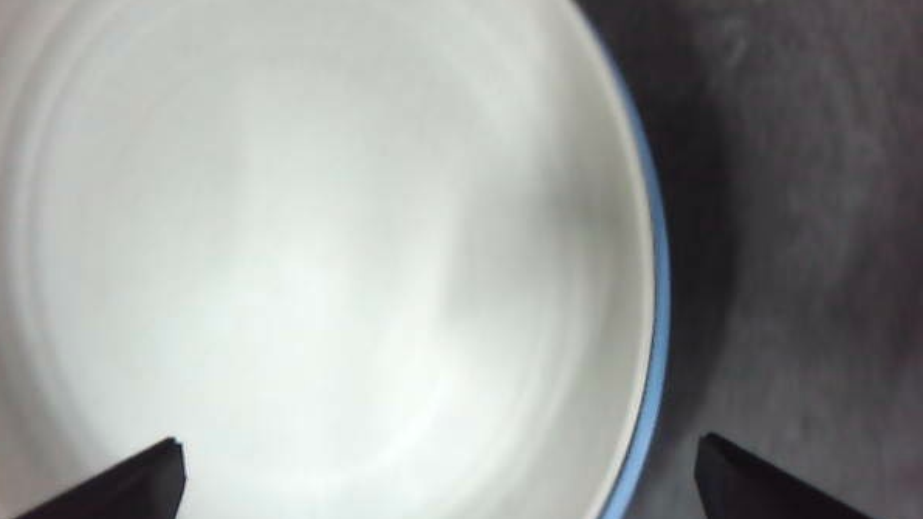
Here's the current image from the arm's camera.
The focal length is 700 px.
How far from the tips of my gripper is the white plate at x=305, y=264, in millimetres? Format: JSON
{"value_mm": 87}
